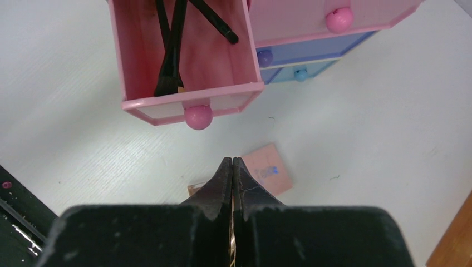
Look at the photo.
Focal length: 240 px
Where does the pink knob @ [339, 19] sit, left or right, with respect to the gripper? Tell me briefly.
Answer:
From what I can see, right.
is it lined up with the pink drawer @ [220, 73] within 1 centimetre or not
Answer:
No
How far in front of the tool tip does the pink knob @ [339, 19] sit along the tool axis, ignoring sideways offset? A rough figure will do. Tell me briefly.
Answer:
Close to 9 centimetres.
